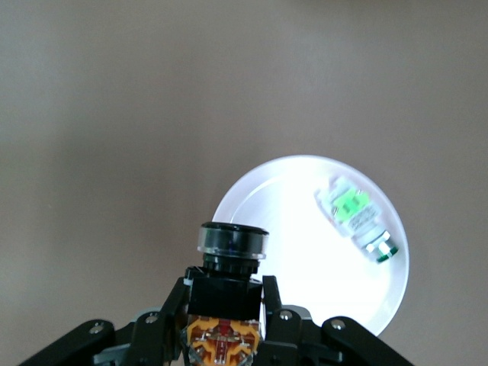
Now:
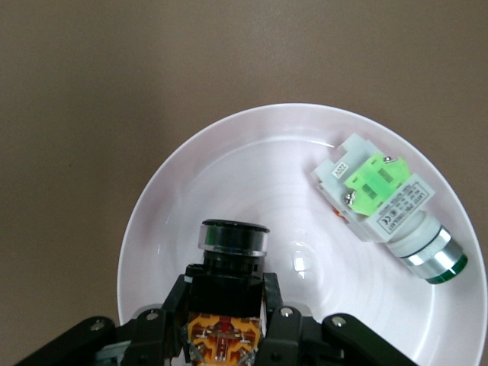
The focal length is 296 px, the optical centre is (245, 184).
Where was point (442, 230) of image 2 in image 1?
[385, 232]
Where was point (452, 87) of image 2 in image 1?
[407, 151]
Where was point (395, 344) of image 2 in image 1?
[356, 296]
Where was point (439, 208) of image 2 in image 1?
[387, 222]
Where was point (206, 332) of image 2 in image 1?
moved
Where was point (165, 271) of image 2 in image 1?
hidden
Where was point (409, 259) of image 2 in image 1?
[366, 248]
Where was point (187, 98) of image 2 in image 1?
[248, 147]
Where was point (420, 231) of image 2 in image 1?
[372, 232]
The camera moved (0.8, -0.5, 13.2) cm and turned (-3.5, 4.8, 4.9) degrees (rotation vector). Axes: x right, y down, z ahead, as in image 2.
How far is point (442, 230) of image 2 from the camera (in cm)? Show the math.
Same point in image 1: (385, 232)
Lens distortion: small
Corrected for the turn = (385, 232) rotated by (3.5, -4.8, -4.9) degrees = (358, 202)
Shift in x = 358 - 442 = -84 px
Pixels from centre = 358 - 245 = 113 px
Depth = (focal length · move right - pixels from centre · move ahead) / shift = (296 · 0.8 - 113 · 13.2) / (-84) = (236.8 - 1491.6) / (-84) = -1254.8 / (-84) = 14.9 cm
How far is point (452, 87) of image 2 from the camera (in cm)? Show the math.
Same point in image 1: (407, 151)
Lens distortion: small
Corrected for the turn = (407, 151) rotated by (3.5, -4.8, -4.9) degrees = (374, 122)
Shift in x = 374 - 452 = -78 px
Pixels from centre = 374 - 245 = 129 px
Depth = (focal length · move right - pixels from centre · move ahead) / shift = (296 · 0.8 - 129 · 13.2) / (-78) = (236.8 - 1702.8) / (-78) = -1466 / (-78) = 18.8 cm
